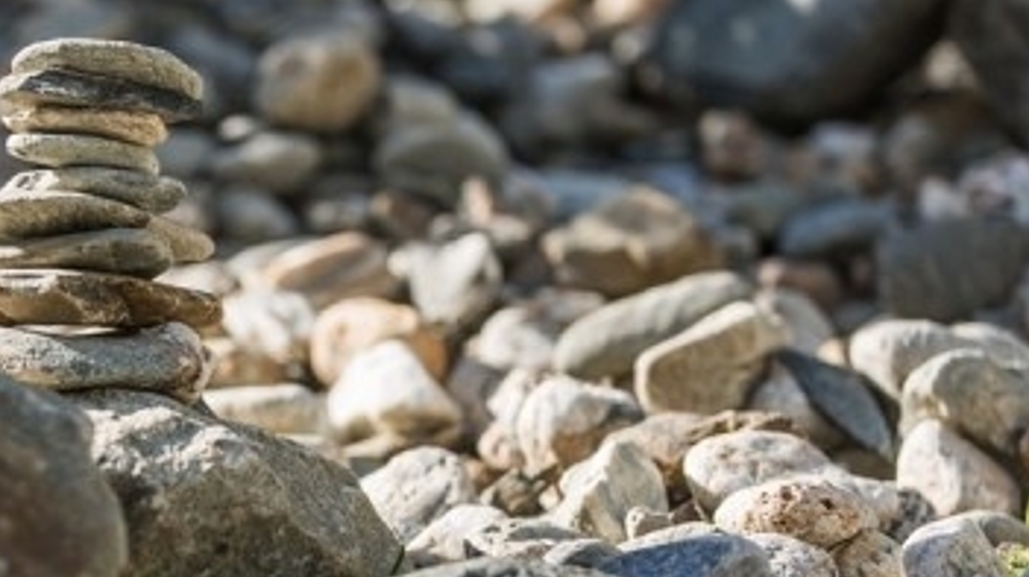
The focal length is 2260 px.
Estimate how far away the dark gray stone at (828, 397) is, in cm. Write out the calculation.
Opposite edges: (777, 350), (893, 457)
Real size ≈ 36.0 cm
Size in the image = √((893 - 777)² + (457 - 350)²) = 158 px
Depth = focal length · real size / size in the image = 2260 · 36.0 / 158 = 514.9 cm
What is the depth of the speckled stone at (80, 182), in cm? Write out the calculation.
Opposite edges: (18, 173), (183, 198)
Real size ≈ 31.7 cm
Size in the image = √((183 - 18)² + (198 - 173)²) = 167 px
Depth = focal length · real size / size in the image = 2260 · 31.7 / 167 = 429.0 cm
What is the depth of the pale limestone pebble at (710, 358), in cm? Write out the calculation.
Opposite edges: (642, 408), (784, 328)
Real size ≈ 37.5 cm
Size in the image = √((784 - 642)² + (408 - 328)²) = 163 px
Depth = focal length · real size / size in the image = 2260 · 37.5 / 163 = 519.9 cm
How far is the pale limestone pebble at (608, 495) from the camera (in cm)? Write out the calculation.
Opposite edges: (550, 520), (643, 449)
Real size ≈ 23.3 cm
Size in the image = √((643 - 550)² + (520 - 449)²) = 117 px
Depth = focal length · real size / size in the image = 2260 · 23.3 / 117 = 450.1 cm
